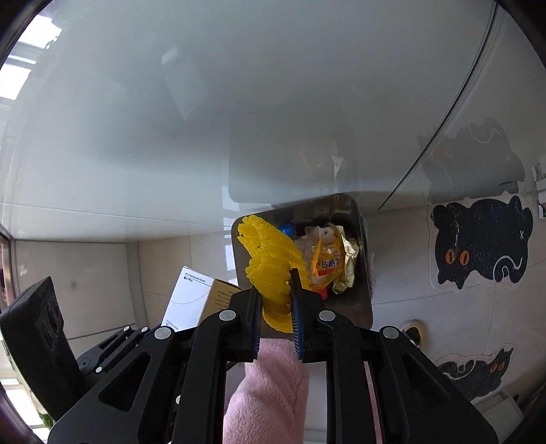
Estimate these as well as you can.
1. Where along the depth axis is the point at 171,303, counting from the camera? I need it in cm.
I'd say 15.5 centimetres.
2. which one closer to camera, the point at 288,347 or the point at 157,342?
Closer: the point at 157,342
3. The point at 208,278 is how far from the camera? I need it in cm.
I'd estimate 14.6 centimetres.
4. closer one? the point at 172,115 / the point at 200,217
The point at 172,115 is the nearer one.
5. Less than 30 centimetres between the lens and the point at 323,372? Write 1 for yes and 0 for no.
0
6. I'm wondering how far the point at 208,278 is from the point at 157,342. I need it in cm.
Around 9.3 centimetres, point to point.
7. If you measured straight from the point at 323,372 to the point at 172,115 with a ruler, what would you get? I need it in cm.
My estimate is 81.2 centimetres.
